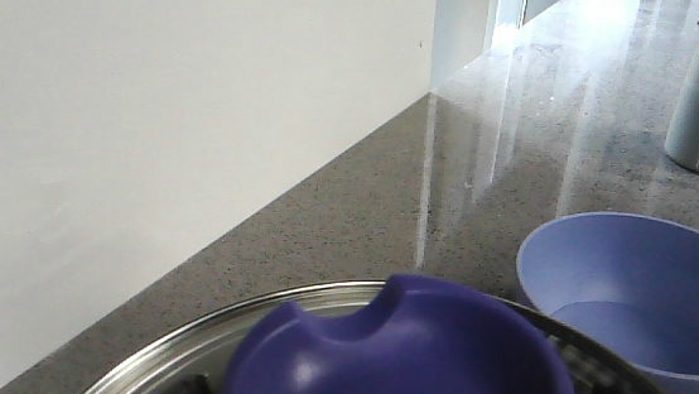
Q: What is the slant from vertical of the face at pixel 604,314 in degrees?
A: 81
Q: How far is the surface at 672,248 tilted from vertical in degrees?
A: 1
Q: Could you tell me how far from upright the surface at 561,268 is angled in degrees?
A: 24
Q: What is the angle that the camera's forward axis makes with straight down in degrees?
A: 59
